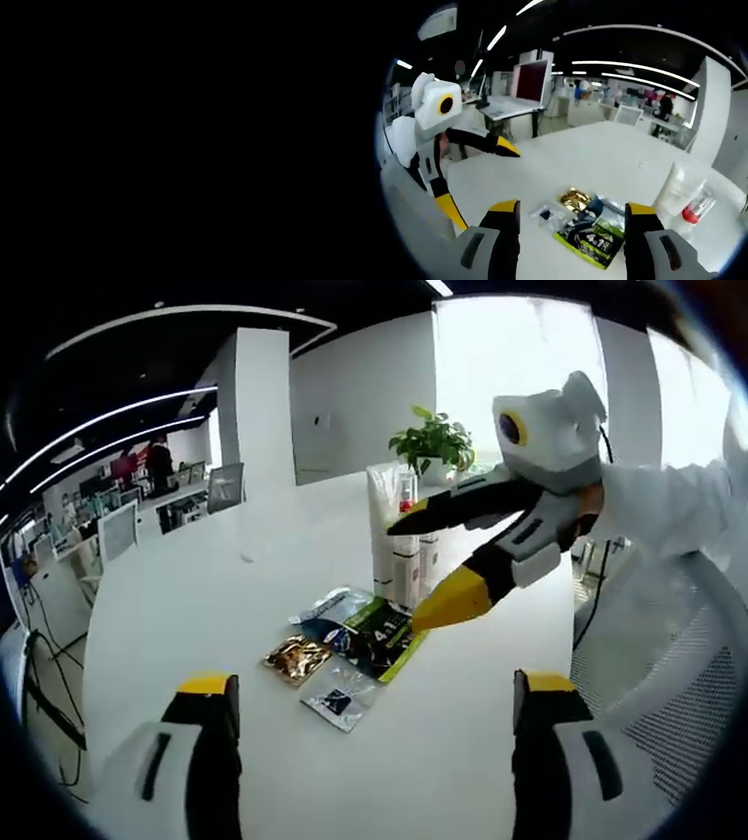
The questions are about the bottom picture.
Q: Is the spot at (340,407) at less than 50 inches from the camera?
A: no
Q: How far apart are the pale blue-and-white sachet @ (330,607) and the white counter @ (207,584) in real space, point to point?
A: 27.3 centimeters
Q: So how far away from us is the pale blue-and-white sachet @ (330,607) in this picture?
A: 34.3 centimeters
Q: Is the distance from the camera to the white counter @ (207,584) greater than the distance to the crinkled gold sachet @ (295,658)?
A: yes
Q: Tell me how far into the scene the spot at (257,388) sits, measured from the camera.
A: 216.4 centimeters
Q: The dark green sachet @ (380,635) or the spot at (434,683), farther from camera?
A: the dark green sachet @ (380,635)
